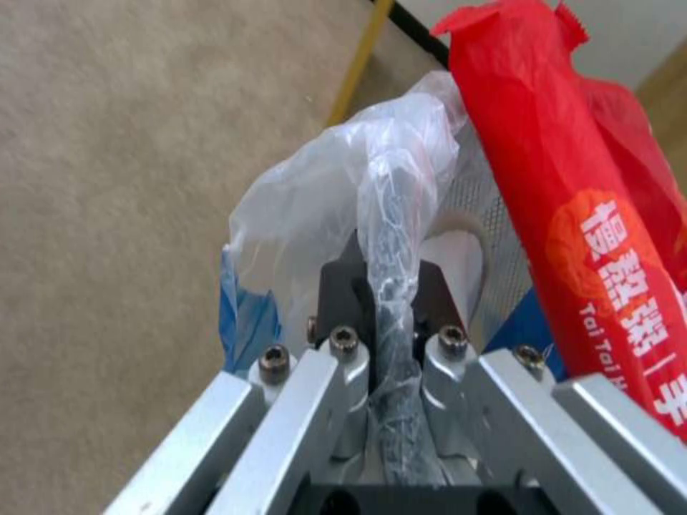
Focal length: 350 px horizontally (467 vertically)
**Depth order question: does point (149, 270) come after point (635, 28) going away from the camera?
Options: Yes | No**
No

**Depth order question: does point (162, 270) come after point (44, 346) going away from the camera?
Options: Yes | No**
Yes

**Depth order question: does point (69, 286) come after point (446, 434) going away from the camera?
Options: No | Yes**
Yes

**Estimate how far from the lens point (20, 307) is.
Options: 2118 millimeters | 681 millimeters | 386 millimeters | 1201 millimeters**
386 millimeters

**how far point (44, 346) from point (446, 434)
Options: 272 millimeters | 95 millimeters | 161 millimeters | 461 millimeters**
461 millimeters

